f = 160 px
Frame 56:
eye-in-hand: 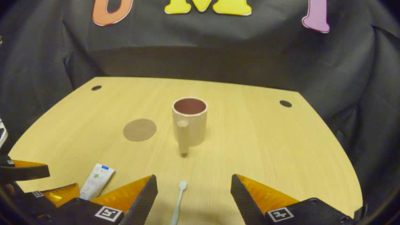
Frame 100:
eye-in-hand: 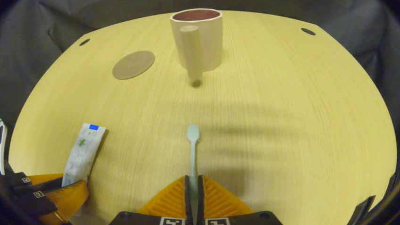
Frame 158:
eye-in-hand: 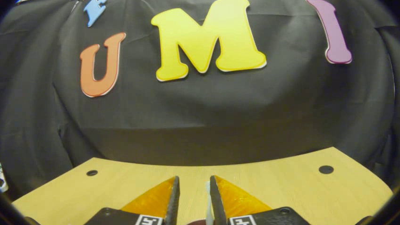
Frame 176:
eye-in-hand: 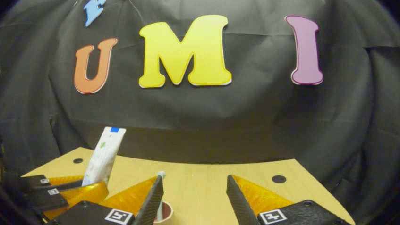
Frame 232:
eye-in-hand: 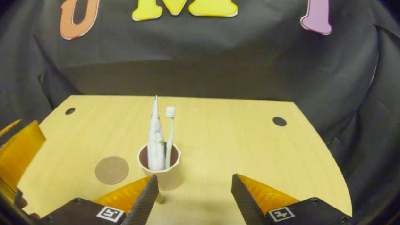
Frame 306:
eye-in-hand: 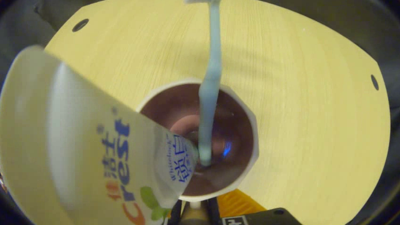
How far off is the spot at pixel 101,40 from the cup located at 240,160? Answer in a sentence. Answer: From the cup located at 240,160 to the spot at pixel 101,40 it is 31.0 cm.
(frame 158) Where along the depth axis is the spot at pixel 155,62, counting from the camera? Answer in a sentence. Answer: Seen from the camera, the spot at pixel 155,62 lies at a depth of 46.4 cm.
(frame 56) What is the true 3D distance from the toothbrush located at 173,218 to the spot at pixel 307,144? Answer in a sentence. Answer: The Euclidean distance from the toothbrush located at 173,218 to the spot at pixel 307,144 measures 39.9 cm.
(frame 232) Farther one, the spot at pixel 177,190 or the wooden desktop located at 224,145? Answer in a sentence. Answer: Of the spot at pixel 177,190 and the wooden desktop located at 224,145, the more distant from the viewpoint is the wooden desktop located at 224,145.
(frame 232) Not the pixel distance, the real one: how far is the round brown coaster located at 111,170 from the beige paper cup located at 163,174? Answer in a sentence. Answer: Measured point to point, the round brown coaster located at 111,170 and the beige paper cup located at 163,174 are 18.1 cm apart.
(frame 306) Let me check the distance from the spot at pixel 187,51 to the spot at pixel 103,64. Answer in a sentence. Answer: The Euclidean distance from the spot at pixel 187,51 to the spot at pixel 103,64 measures 13.9 cm.
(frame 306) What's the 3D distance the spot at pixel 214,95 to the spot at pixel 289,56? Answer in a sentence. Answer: The distance from the spot at pixel 214,95 to the spot at pixel 289,56 is 21.4 cm.
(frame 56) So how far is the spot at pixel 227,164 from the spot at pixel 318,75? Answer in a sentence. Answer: The actual distance between the spot at pixel 227,164 and the spot at pixel 318,75 is close to 63.0 cm.
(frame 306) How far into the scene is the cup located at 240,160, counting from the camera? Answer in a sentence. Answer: In camera coordinates, the cup located at 240,160 has a depth of 8.6 cm.
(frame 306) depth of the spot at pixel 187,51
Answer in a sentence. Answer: The distance from the camera to the spot at pixel 187,51 is 20.3 cm.
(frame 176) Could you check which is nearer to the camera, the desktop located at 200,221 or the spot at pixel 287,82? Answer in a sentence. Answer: Between the desktop located at 200,221 and the spot at pixel 287,82, the lens is nearest to the desktop located at 200,221.
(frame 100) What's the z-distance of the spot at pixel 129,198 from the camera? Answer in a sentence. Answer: The depth at the spot at pixel 129,198 is 13.8 cm.
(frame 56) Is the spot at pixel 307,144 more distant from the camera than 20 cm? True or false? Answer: True
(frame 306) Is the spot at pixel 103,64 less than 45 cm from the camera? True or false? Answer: True
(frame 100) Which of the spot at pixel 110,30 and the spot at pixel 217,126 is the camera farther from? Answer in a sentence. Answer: From the camera's viewpoint, the farther of the spot at pixel 110,30 and the spot at pixel 217,126 is the spot at pixel 110,30.
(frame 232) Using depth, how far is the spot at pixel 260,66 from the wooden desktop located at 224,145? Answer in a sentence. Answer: The direct distance between the spot at pixel 260,66 and the wooden desktop located at 224,145 works out to 32.3 cm.
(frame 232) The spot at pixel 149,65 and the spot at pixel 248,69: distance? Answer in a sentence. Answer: Measured in 3D, the distance from the spot at pixel 149,65 to the spot at pixel 248,69 is 34.9 cm.
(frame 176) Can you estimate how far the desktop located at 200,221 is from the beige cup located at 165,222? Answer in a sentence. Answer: Measured in 3D, the distance from the beige cup located at 165,222 to the desktop located at 200,221 is 12.6 cm.
